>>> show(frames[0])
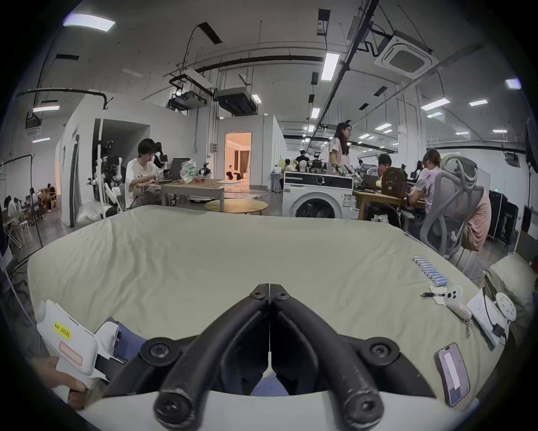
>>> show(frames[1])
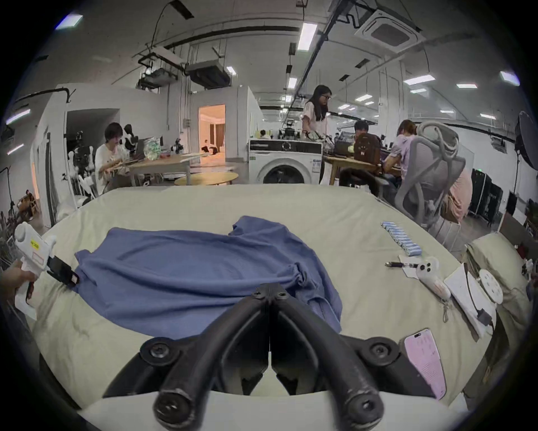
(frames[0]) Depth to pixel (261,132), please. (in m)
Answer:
about 5.60m
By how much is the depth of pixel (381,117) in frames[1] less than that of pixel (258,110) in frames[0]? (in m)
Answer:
1.71m
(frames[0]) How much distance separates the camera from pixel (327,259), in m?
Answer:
about 0.50m
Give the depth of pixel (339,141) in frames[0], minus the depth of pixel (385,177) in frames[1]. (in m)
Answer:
0.52m
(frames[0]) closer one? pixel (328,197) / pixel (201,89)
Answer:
pixel (328,197)
